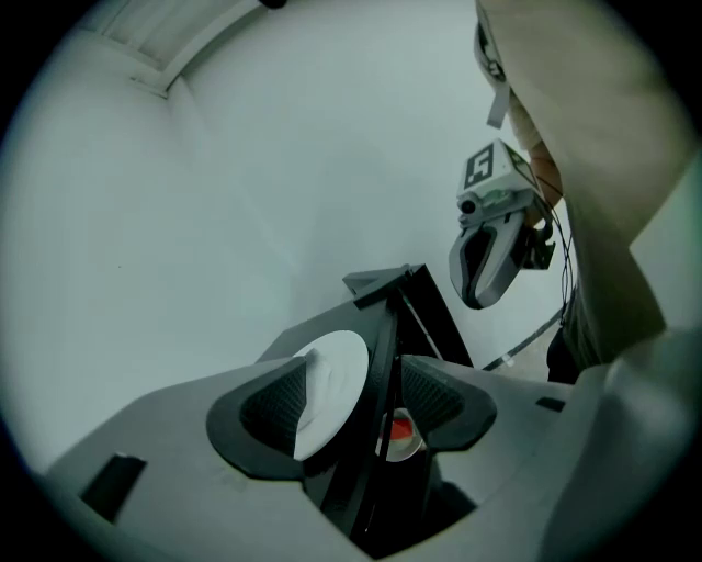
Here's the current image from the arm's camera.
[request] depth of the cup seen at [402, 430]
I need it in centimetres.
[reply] 30.5 cm
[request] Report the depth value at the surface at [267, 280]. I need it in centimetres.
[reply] 59.0 cm
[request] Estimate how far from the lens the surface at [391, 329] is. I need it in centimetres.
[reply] 14.2 cm
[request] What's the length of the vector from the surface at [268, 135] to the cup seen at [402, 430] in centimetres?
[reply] 104.4 cm
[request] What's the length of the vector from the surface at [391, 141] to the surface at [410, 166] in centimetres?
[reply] 11.8 cm
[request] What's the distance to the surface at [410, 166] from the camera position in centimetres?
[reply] 50.2 cm
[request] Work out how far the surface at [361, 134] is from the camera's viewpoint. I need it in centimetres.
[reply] 48.0 cm
